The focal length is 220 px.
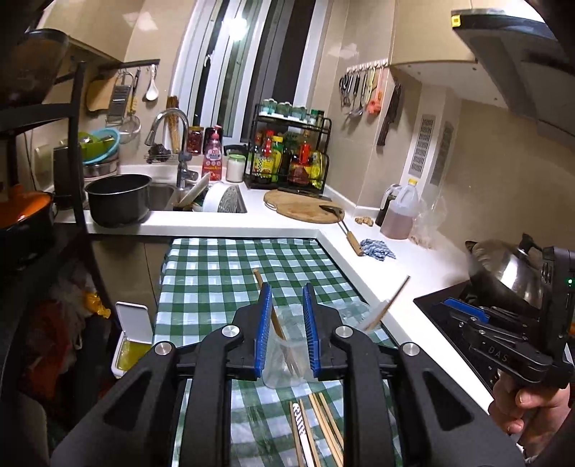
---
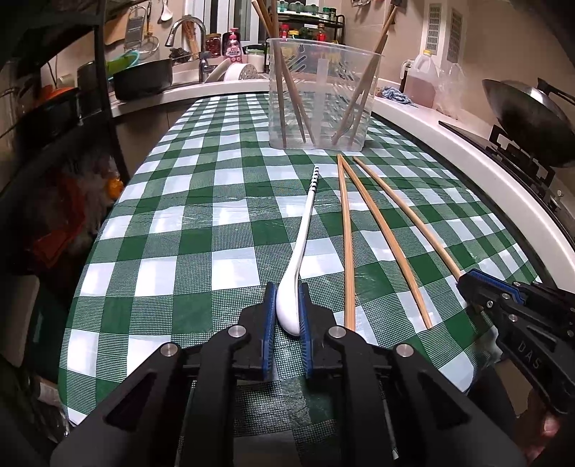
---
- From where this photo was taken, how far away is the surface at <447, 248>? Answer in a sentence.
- I'd say 167 mm.
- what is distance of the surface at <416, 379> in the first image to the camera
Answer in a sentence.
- It's 45 mm away.
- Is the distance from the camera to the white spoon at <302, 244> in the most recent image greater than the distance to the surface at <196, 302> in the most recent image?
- Yes
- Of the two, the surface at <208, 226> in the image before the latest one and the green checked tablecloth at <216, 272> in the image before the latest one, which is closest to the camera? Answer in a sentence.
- That would be the green checked tablecloth at <216, 272> in the image before the latest one.
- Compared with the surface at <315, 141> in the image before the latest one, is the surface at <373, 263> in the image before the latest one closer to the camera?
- Yes
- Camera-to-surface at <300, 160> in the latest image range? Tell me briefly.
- Approximately 259 mm.
